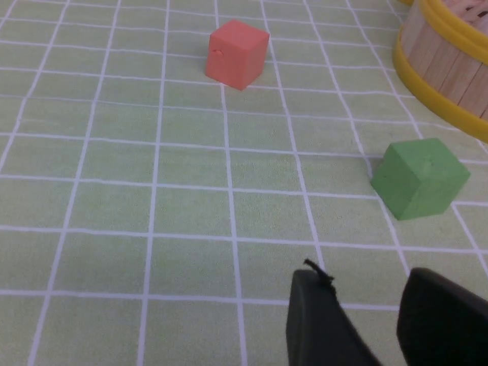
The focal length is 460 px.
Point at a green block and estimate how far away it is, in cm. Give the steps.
Location: (421, 176)
Endpoints: (388, 147), (446, 209)
Apparent span = √((446 - 388)² + (209 - 147)²) = 85 px
Real span ≈ 5.2 cm
Depth = focal length · real span / apparent span = 460 · 5.2 / 85 = 28.1 cm
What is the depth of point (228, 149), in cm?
31.5
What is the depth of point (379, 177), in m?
0.294
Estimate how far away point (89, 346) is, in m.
0.210
